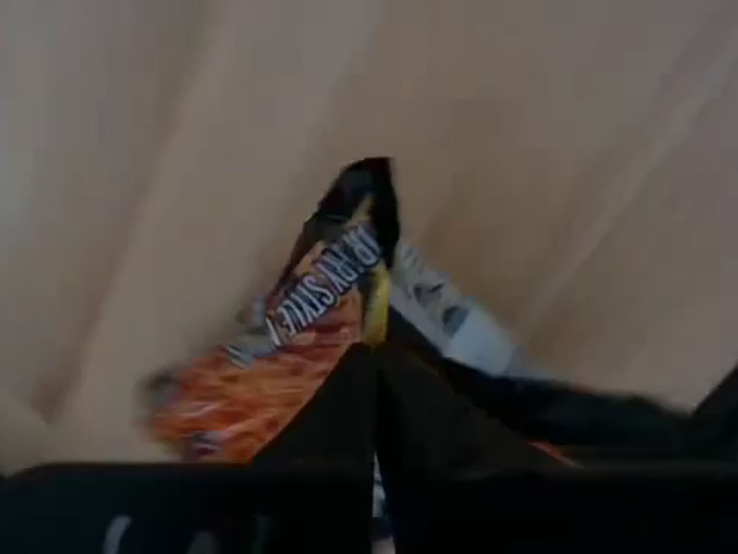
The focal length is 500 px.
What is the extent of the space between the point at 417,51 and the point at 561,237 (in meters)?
0.076

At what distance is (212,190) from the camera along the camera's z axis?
17.5cm

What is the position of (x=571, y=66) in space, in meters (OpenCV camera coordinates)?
(0.060, -0.062, 0.152)

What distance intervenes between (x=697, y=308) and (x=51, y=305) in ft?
0.799

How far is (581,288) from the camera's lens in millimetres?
176

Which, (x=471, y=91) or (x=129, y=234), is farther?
(x=129, y=234)

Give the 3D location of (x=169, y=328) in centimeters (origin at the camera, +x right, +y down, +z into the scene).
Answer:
(-8.1, 2.1, 19.6)

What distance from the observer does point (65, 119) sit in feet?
0.558

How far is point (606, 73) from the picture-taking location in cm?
15.2

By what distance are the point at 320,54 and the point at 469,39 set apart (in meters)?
0.045

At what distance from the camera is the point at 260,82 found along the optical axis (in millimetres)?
160

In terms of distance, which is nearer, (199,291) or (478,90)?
(478,90)

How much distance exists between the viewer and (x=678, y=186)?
16.1 centimetres

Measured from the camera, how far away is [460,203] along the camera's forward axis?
0.169 m

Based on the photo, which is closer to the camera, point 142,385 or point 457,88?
point 457,88

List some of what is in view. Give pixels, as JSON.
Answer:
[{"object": "dark brown-orange packet", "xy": [282, 347]}]

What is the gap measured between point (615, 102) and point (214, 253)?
141mm

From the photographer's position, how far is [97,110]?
0.551 ft
